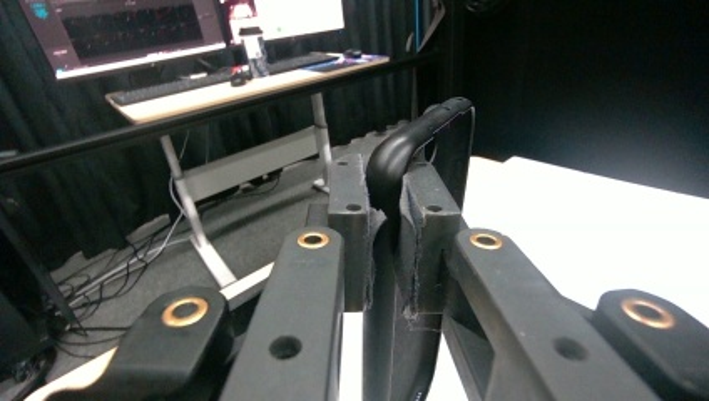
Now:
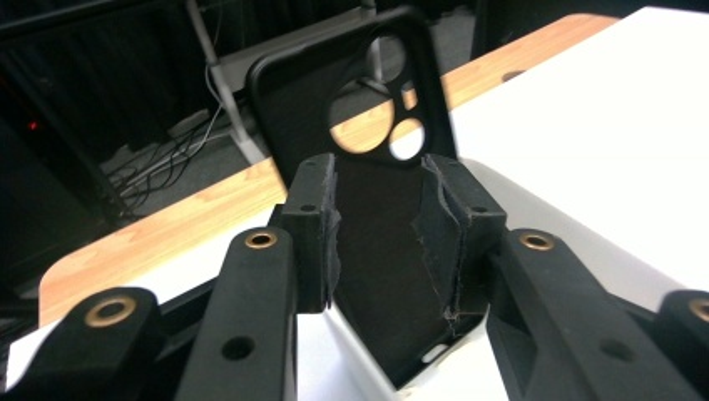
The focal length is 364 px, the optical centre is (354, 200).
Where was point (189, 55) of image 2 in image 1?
[155, 167]
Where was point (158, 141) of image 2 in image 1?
[115, 247]
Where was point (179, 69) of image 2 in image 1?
[144, 179]
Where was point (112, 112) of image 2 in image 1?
[71, 221]
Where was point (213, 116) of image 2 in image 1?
[174, 222]
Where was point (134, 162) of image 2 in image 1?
[88, 270]
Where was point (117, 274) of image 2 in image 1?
out of view
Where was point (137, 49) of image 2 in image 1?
[105, 162]
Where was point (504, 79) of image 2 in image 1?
hidden
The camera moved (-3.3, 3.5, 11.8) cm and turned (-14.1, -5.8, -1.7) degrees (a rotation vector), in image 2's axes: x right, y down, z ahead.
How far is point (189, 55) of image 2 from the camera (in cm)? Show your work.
Same point in image 1: (155, 167)
Lens distortion: small
With the camera's turn undone = (155, 167) rotated by (14.1, 5.8, 1.7) degrees = (194, 71)
Parallax in y = 71 - 55 = 16 px
Pixels from centre = 71 - 200 = -129 px
Depth = (focal length · move down - pixels from centre · move ahead) / parallax = (364 · 3.5 - (-129) · 11.8) / 16 = (1274 - (-1522.2)) / 16 = 2796.2 / 16 = 174.8 cm
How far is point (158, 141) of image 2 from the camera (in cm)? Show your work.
Same point in image 1: (115, 247)
Lens distortion: small
With the camera's turn undone = (115, 247) rotated by (14.1, 5.8, 1.7) degrees = (165, 151)
Parallax in y = 151 - 141 = 10 px
Pixels from centre = 151 - 200 = -49 px
Depth = (focal length · move down - pixels from centre · move ahead) / parallax = (364 · 3.5 - (-49) · 11.8) / 10 = (1274 - (-578.2)) / 10 = 1852.2 / 10 = 185.2 cm
